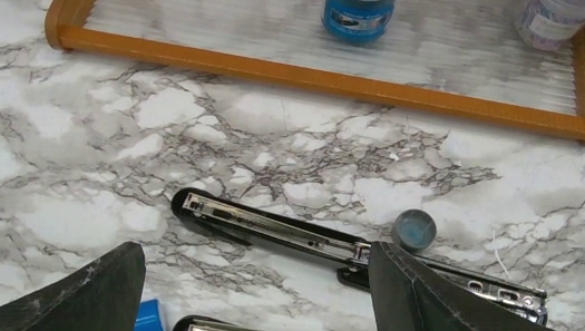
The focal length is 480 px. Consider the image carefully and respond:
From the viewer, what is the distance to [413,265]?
0.389 feet

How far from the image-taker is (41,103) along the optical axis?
1.390 feet

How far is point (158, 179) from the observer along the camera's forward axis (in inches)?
15.60

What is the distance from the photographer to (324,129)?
1.396 ft

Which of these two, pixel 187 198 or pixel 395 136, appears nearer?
pixel 187 198

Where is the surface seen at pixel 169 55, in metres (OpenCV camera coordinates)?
(-0.108, -0.096, 0.425)

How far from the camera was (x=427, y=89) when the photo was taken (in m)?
0.449

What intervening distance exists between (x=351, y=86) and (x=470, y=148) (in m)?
0.118

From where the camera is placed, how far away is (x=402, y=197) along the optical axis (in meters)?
0.400

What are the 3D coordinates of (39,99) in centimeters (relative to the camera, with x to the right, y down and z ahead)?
(-22.5, -5.8, 42.5)

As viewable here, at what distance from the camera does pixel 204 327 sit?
12.59 inches

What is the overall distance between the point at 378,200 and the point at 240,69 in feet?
0.532

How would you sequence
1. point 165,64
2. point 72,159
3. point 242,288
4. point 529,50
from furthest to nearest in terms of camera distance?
point 529,50
point 165,64
point 72,159
point 242,288

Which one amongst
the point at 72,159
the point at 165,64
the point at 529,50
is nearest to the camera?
the point at 72,159

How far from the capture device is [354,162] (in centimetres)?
41.3

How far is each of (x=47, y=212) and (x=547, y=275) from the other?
0.400 m

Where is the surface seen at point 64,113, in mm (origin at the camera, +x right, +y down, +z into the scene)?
(-201, -46, 420)

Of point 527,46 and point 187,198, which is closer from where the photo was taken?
point 187,198

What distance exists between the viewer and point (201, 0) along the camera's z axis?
0.485 meters

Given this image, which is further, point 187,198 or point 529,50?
point 529,50

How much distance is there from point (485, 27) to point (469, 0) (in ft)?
0.118

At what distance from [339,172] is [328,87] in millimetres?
74

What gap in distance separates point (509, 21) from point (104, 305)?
49.3cm
